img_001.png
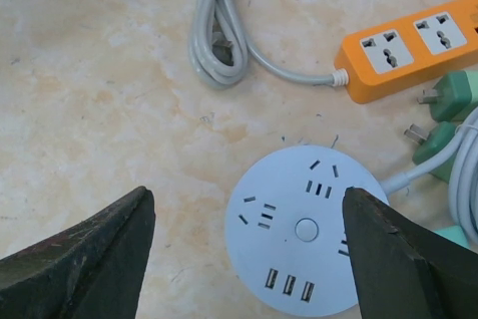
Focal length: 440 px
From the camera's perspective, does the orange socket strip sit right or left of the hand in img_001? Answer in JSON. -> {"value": "right"}
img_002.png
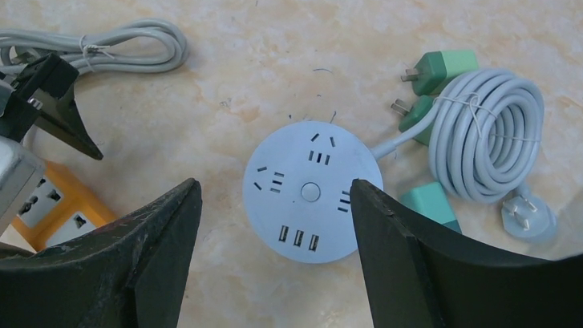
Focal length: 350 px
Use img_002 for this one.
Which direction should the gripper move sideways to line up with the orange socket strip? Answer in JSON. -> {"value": "left"}
